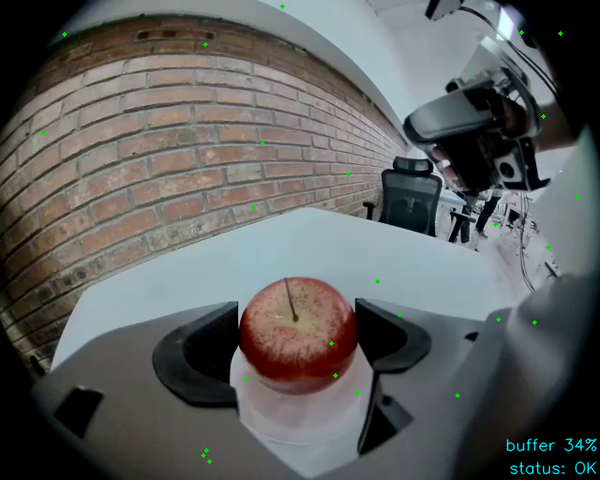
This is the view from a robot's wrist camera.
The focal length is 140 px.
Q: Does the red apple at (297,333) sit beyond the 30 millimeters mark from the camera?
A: Yes.
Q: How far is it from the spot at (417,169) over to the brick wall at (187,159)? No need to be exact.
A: 1434 millimeters.
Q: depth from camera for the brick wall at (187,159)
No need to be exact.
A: 263 millimeters.
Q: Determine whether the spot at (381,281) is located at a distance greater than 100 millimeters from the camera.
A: Yes.
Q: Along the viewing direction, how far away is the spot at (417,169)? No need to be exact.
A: 884 millimeters.
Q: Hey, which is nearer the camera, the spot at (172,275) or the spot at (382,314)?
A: The spot at (382,314).
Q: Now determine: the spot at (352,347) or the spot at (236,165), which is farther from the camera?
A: The spot at (236,165).
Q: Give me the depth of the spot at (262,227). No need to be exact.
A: 402 millimeters.
